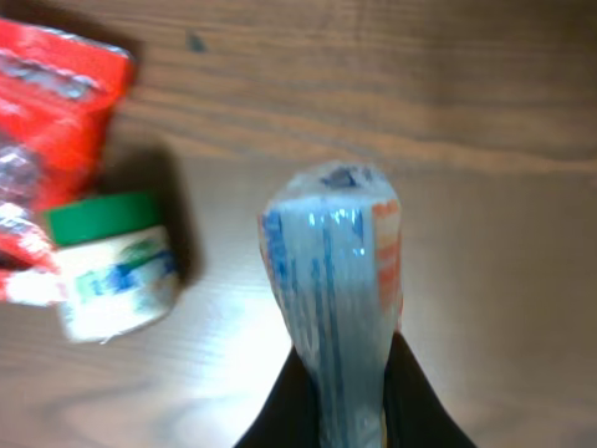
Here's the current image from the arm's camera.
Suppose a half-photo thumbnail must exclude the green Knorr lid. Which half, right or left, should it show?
right
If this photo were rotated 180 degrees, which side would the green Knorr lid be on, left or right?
right
